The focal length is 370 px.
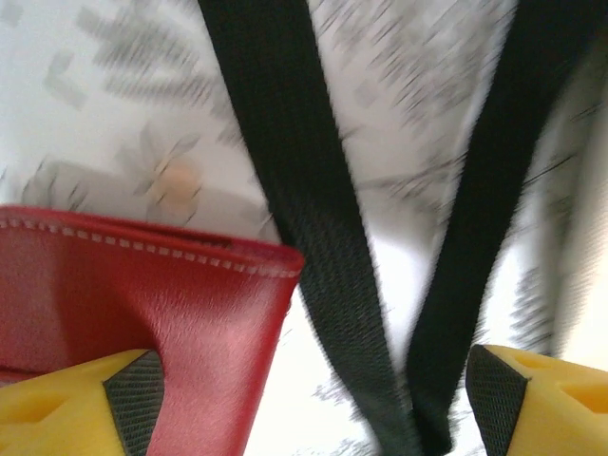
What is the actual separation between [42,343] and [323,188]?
0.276 feet

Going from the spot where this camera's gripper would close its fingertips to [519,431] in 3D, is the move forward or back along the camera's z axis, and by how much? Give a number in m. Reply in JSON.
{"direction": "back", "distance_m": 0.021}

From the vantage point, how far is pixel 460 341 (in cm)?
12.8

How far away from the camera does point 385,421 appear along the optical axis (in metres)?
0.138

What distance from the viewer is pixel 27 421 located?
0.067m

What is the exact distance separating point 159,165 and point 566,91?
11.7 cm

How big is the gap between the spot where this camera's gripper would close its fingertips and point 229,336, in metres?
0.024

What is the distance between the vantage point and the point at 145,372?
8.6cm

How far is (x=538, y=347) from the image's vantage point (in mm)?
137

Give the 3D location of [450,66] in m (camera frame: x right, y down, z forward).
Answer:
(0.039, -0.044, 0.100)

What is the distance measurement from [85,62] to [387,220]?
89 mm

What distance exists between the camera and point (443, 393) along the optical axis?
134 mm

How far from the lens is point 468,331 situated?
12.7 cm

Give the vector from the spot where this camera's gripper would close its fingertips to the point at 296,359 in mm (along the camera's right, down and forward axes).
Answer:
(-5, 10, 30)

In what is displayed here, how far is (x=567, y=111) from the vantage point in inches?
4.29

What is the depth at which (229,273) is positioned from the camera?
0.307ft

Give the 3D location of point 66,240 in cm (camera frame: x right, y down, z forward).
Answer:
(-5.7, 0.3, 8.7)

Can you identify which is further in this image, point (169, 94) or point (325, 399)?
point (325, 399)

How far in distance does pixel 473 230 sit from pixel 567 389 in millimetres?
56

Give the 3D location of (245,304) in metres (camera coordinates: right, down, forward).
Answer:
(-0.016, 0.020, 0.097)

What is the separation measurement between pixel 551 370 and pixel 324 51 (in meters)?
0.089

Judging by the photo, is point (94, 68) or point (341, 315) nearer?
point (94, 68)

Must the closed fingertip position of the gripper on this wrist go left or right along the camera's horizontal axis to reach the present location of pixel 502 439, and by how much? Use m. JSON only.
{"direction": "right", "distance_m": 0.040}

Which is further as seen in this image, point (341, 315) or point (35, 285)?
point (341, 315)

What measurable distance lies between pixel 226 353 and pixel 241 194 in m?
0.044
